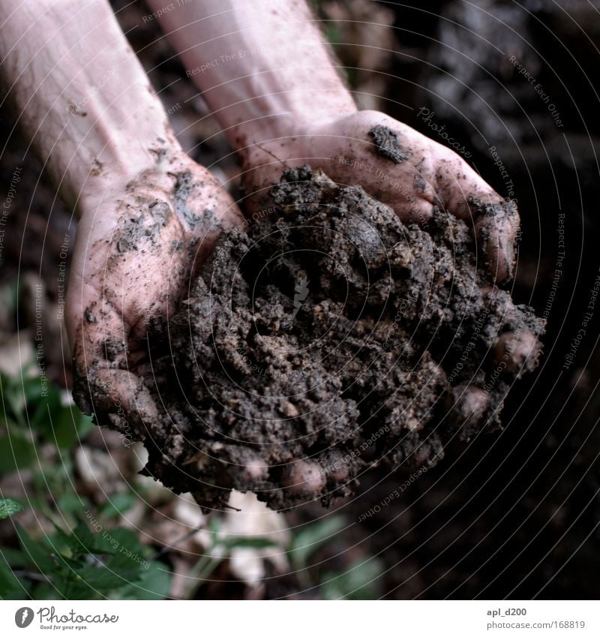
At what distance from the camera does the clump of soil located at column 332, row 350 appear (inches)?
16.2 inches
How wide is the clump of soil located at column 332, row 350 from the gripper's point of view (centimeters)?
17.0 centimeters
